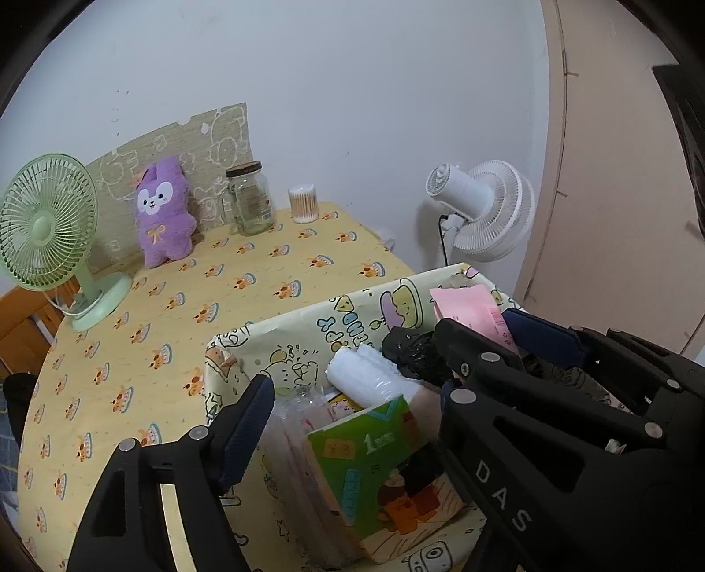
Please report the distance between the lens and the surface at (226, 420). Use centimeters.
Looks like 7.7 centimeters.
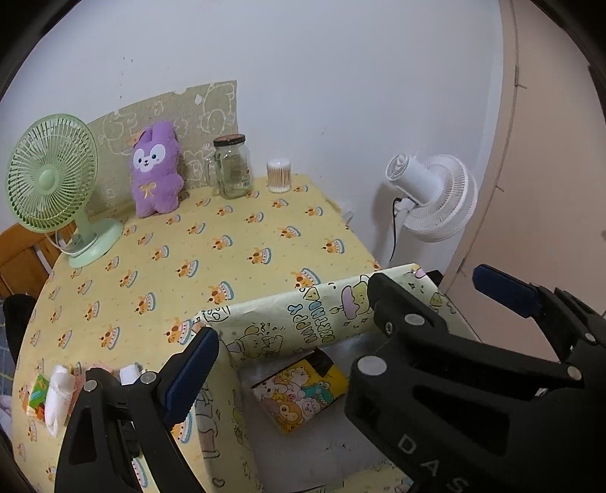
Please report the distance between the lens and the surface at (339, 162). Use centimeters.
Looks like 65.0 centimeters.
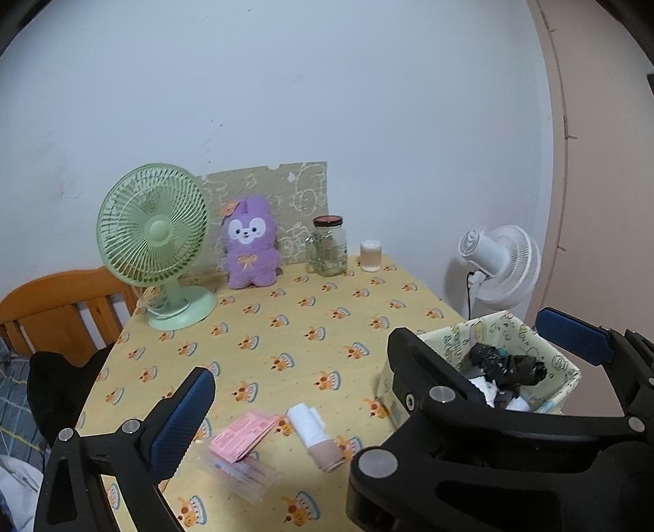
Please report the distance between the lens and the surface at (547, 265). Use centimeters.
Looks like 96.4 centimeters.
